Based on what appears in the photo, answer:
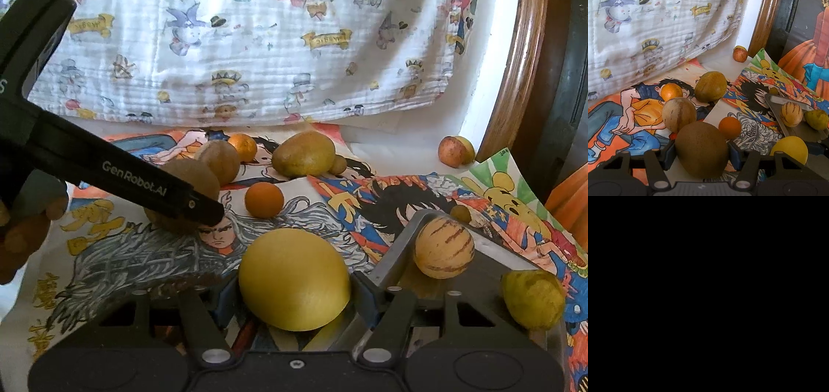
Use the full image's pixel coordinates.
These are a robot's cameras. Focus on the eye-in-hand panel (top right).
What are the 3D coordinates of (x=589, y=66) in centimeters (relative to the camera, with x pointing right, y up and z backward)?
(-13.8, 4.1, -11.6)

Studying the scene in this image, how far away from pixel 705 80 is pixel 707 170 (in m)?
0.165

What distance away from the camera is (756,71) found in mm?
525

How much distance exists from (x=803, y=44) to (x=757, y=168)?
2.914 feet

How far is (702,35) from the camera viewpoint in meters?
0.324

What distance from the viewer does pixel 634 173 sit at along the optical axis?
11.3 cm

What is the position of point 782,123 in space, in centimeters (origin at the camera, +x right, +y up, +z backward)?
(14.4, -4.7, -24.2)

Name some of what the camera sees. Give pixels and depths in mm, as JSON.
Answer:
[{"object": "yellow fruit", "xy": [789, 149], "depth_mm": 141}, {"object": "tan fruit", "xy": [679, 115], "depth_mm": 166}, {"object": "olive-green fruit", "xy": [711, 87], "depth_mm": 245}, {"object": "large brown fruit", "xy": [702, 149], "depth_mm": 119}]

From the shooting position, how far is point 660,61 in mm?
233

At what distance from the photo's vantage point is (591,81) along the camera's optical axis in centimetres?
12.7

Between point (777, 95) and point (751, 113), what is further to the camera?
point (777, 95)

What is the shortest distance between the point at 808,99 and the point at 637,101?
19.17 inches

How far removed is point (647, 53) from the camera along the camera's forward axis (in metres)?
0.191

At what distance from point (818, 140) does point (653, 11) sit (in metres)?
0.410

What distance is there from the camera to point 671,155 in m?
0.112

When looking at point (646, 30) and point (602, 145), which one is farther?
point (646, 30)

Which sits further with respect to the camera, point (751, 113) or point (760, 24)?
point (760, 24)

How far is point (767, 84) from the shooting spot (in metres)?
0.424
